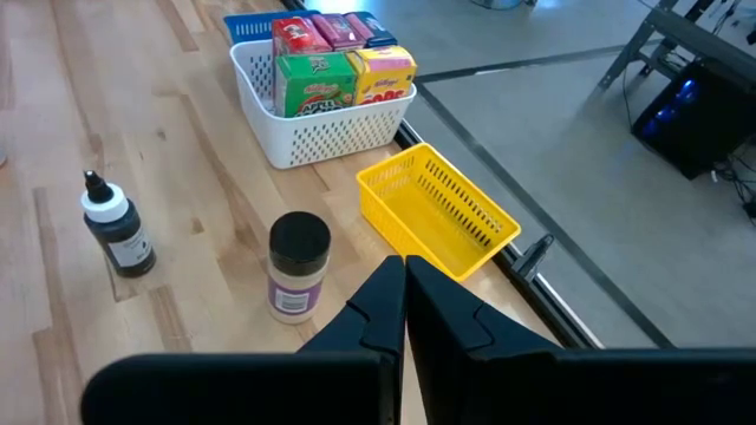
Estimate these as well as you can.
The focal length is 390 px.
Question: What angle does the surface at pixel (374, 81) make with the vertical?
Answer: 1°

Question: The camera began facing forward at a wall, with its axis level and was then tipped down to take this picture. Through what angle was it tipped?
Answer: 50°

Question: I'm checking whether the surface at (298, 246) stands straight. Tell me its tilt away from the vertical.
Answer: 88°

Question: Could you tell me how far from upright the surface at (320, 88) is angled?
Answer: 2°

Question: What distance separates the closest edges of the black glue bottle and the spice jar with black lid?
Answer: 106 millimetres

